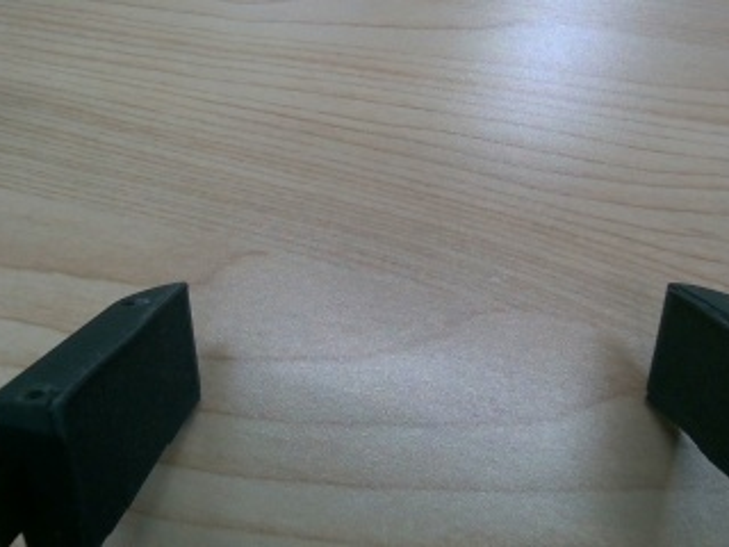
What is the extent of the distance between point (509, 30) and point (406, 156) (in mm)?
59

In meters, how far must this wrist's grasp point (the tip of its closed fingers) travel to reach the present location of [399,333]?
0.010

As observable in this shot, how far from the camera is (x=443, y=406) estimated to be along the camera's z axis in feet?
0.326

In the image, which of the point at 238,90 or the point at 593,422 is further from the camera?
the point at 238,90

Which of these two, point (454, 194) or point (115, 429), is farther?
point (454, 194)

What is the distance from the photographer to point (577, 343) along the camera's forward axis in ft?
0.342

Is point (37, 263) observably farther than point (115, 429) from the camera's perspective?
Yes

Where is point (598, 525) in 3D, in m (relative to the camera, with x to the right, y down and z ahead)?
(0.043, 0.046, 0.089)

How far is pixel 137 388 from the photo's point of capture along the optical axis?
71 mm

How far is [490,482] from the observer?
0.093 metres

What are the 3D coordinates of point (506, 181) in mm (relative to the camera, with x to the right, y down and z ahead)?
(36, -23, 124)

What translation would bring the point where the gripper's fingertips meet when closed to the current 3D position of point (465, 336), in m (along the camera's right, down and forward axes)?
(0.009, 0.007, -0.006)

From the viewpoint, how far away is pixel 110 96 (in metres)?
0.142

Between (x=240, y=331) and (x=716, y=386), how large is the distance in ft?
0.286

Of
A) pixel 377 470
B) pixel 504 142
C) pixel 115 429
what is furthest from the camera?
pixel 504 142

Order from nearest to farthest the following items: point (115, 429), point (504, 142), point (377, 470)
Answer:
point (115, 429) < point (377, 470) < point (504, 142)

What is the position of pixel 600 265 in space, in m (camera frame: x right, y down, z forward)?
(0.055, -0.002, 0.112)

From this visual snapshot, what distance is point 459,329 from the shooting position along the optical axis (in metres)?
0.107

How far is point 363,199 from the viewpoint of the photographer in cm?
12.3

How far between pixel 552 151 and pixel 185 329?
10.0cm

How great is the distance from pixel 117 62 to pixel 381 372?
122 millimetres

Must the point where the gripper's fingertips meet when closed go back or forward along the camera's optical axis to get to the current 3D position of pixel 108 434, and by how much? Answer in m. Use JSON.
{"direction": "back", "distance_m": 0.046}

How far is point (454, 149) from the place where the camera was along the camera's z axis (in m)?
0.129

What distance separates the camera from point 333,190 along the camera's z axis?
0.409ft

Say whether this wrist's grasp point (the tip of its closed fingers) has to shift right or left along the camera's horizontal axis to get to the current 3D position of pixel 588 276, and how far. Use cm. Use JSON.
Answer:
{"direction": "right", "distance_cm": 3.8}

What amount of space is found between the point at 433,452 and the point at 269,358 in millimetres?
39
